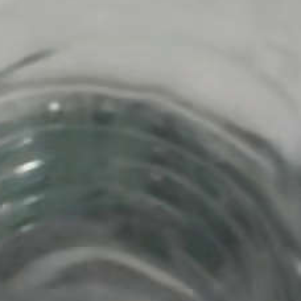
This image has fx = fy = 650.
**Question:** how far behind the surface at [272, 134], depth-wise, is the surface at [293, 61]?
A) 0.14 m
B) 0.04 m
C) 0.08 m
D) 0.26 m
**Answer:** B

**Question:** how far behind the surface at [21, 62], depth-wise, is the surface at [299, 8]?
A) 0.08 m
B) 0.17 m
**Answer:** A

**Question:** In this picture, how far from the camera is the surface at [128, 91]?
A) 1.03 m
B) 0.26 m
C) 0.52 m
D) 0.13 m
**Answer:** B

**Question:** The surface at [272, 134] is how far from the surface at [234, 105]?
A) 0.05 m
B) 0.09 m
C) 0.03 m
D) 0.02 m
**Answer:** D

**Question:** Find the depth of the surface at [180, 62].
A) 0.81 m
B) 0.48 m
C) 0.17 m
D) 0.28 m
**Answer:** D

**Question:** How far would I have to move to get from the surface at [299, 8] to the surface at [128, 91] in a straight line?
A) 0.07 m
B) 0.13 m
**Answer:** B

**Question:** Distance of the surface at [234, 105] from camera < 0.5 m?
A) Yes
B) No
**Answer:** A

